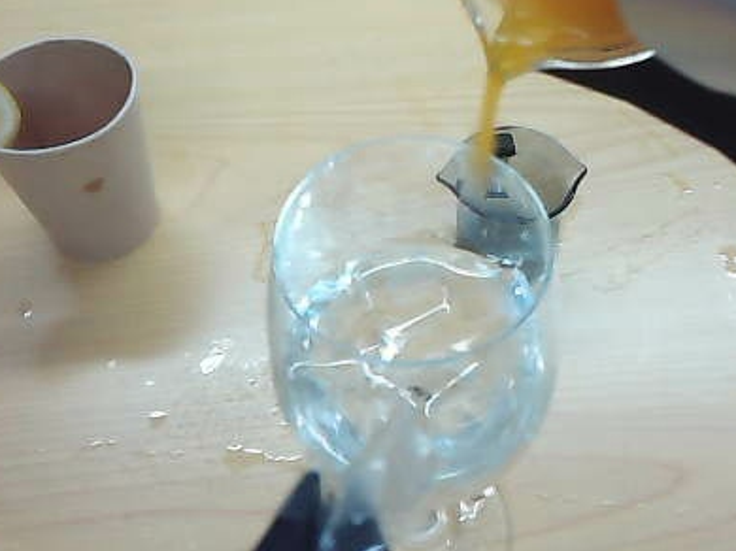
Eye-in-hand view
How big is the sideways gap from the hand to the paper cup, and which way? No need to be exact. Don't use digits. left by fourteen centimetres
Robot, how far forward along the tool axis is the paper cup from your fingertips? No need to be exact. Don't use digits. twenty-six centimetres
